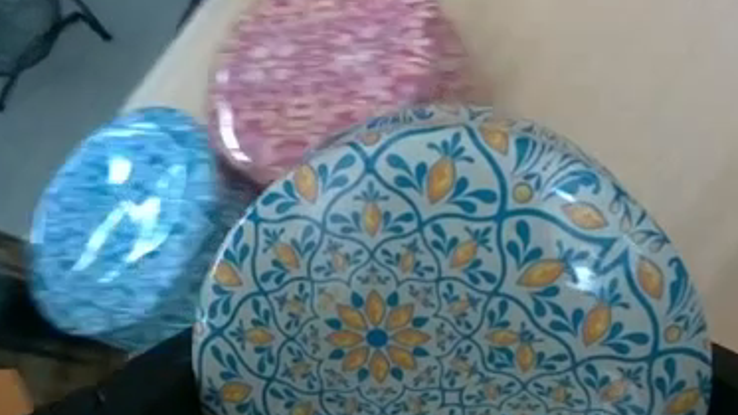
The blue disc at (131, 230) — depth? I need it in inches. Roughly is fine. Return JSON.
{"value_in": 6}
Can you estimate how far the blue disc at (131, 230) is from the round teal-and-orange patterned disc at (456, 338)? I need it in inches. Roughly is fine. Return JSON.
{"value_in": 4}
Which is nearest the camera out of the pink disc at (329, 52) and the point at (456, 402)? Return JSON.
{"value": "point at (456, 402)"}
